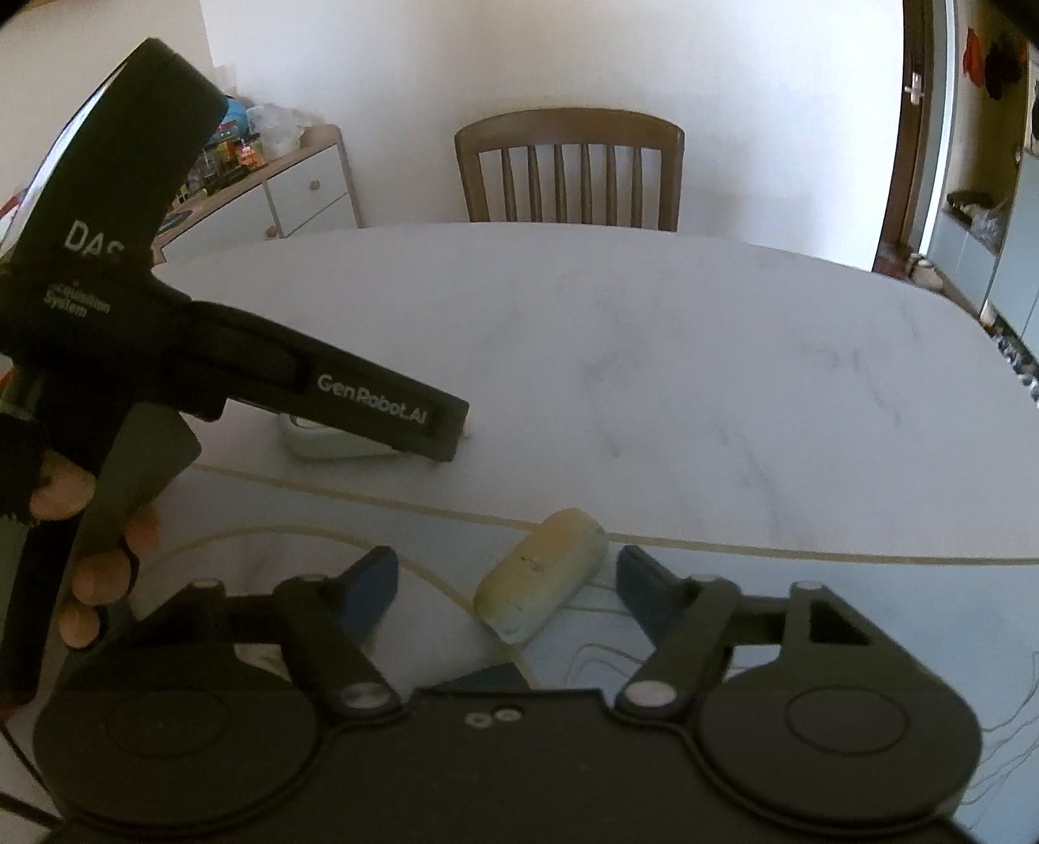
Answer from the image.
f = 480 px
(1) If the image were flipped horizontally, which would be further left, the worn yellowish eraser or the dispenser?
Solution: the worn yellowish eraser
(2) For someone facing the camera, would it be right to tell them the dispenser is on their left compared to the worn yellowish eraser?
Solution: no
